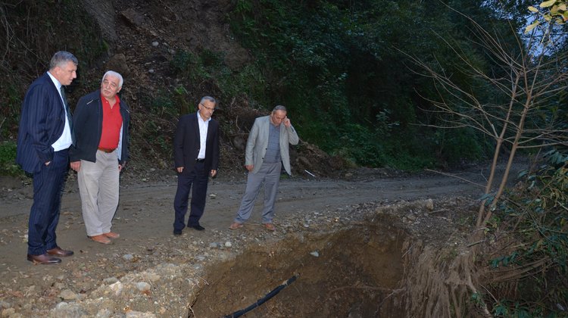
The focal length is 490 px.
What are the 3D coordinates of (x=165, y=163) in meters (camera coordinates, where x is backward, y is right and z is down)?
(-11.19, -2.69, 0.09)

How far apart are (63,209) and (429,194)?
8.04m

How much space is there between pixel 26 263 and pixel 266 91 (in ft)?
36.9

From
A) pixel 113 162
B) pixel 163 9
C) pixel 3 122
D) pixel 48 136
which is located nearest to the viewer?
pixel 48 136

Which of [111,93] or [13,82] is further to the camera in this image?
[13,82]

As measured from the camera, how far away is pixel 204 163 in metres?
6.83

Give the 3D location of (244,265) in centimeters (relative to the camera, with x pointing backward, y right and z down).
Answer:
(-696, -56, 150)

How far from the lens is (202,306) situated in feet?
19.9

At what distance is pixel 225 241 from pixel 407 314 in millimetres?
2884

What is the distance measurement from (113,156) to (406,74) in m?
16.1

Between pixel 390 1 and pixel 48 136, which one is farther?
pixel 390 1

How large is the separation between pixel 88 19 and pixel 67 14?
79 centimetres

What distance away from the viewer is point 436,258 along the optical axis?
7.43 m

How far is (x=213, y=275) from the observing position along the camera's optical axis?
6383mm

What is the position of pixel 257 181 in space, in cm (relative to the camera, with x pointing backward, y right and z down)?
(-733, -40, 33)

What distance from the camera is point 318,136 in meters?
15.7

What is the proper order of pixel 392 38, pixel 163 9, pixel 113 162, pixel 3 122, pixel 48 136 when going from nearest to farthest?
pixel 48 136, pixel 113 162, pixel 3 122, pixel 163 9, pixel 392 38

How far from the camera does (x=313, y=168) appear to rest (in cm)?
1359

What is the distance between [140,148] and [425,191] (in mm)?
6936

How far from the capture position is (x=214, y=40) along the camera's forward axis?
50.5 feet

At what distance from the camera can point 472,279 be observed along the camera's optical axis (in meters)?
6.75

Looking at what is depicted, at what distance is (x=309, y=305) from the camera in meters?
7.55
